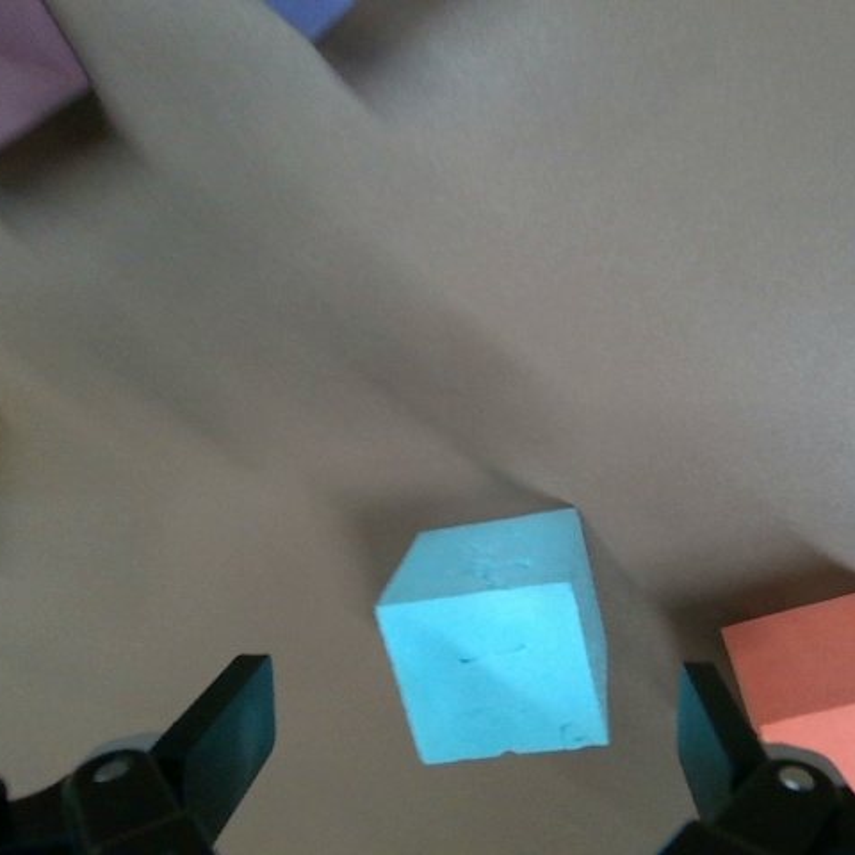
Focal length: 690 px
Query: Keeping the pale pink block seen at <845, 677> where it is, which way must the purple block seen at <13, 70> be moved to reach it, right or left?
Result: Right
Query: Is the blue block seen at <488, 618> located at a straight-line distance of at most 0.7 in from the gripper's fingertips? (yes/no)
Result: No
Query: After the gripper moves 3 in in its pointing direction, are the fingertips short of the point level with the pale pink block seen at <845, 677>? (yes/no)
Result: No
